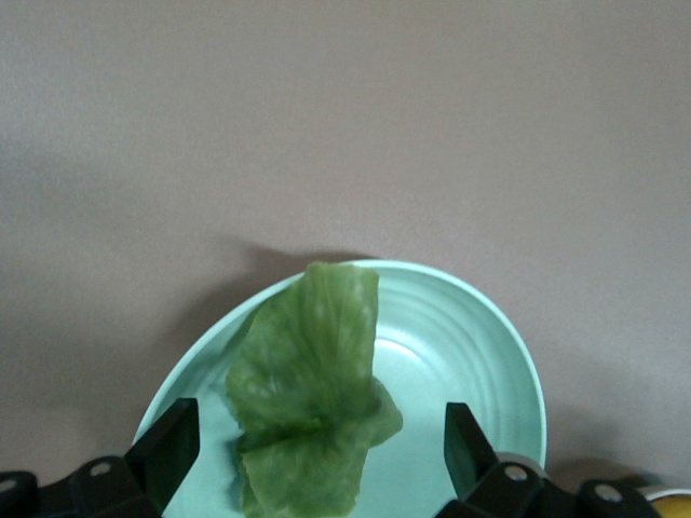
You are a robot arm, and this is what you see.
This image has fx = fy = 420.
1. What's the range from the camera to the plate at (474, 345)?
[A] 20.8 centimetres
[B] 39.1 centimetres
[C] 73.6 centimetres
A
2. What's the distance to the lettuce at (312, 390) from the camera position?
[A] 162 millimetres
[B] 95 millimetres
A
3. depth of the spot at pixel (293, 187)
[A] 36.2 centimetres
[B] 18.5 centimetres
B
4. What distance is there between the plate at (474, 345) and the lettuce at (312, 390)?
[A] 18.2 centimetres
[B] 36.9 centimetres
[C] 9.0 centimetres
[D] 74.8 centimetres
C
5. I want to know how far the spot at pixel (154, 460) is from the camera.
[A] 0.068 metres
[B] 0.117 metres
B
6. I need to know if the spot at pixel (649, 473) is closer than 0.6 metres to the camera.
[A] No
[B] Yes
B
